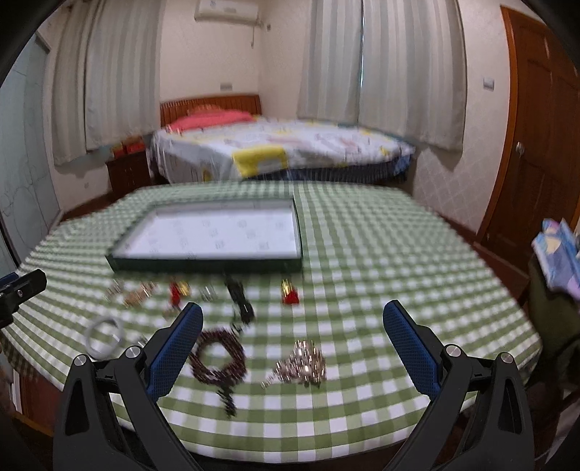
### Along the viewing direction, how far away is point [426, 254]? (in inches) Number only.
14.1

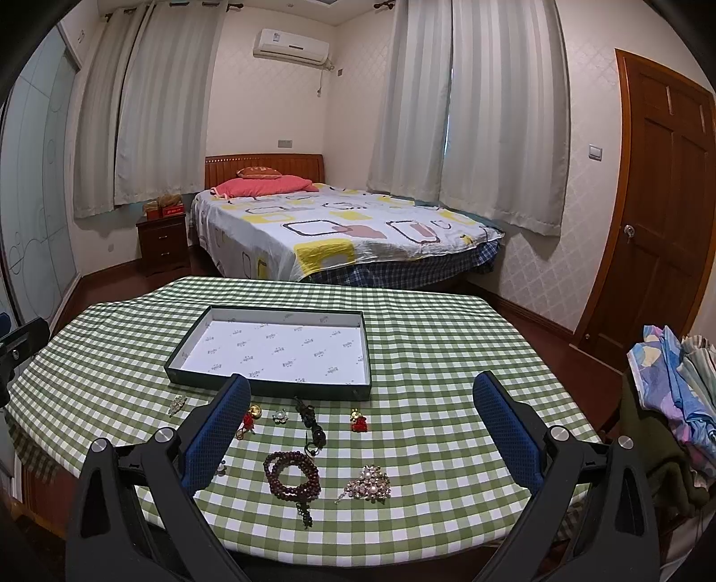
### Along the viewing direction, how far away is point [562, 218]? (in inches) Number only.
51.1

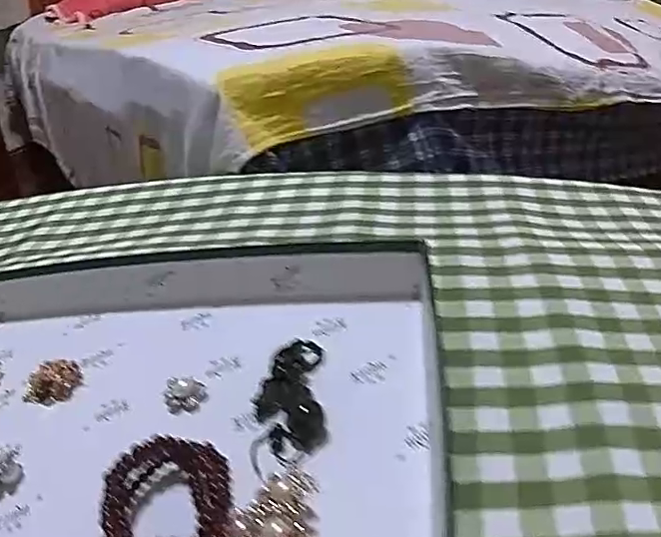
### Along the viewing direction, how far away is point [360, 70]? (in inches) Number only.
25.5

